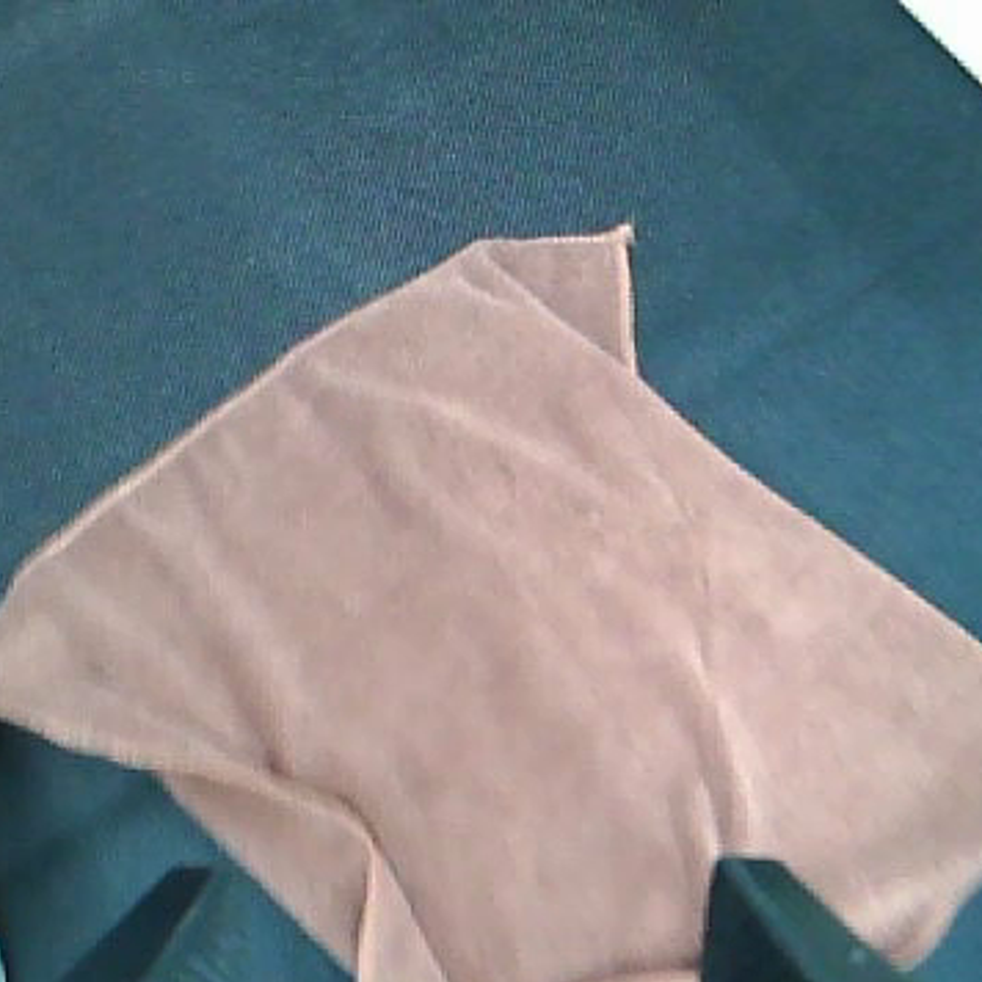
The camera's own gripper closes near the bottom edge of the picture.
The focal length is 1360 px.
Q: I need to line up with the reddish-brown towel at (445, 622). How far sideways? Answer in a sentence.
A: The side offset from the fingertips to the reddish-brown towel works out to 0.1 inches left.
Q: How far is the reddish-brown towel beyond where the jaws currently end, along the gripper axis? Answer in a sentence.
A: Measured along the approach axis, the fingertips are short of the reddish-brown towel by 14.3 inches.
